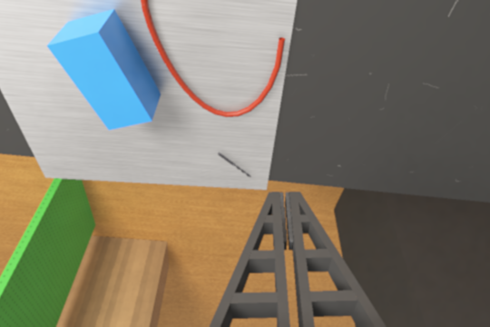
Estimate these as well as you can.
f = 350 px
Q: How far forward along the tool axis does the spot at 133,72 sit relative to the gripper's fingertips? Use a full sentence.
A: Only counting the approach direction, the spot at 133,72 is forward of the fingertip plane by 23.8 cm.
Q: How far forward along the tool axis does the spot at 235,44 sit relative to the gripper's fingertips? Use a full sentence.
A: Only counting the approach direction, the spot at 235,44 is forward of the fingertip plane by 26.7 cm.
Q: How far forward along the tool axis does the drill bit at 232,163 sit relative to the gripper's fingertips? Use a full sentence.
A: Only counting the approach direction, the drill bit at 232,163 is forward of the fingertip plane by 26.3 cm.
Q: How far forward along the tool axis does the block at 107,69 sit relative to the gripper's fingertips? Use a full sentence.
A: Only counting the approach direction, the block at 107,69 is forward of the fingertip plane by 21.8 cm.
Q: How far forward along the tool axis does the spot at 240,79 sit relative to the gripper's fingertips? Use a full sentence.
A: Only counting the approach direction, the spot at 240,79 is forward of the fingertip plane by 26.7 cm.
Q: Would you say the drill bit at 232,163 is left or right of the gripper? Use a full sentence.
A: In the photo, the drill bit at 232,163 is found to the left of the gripper.
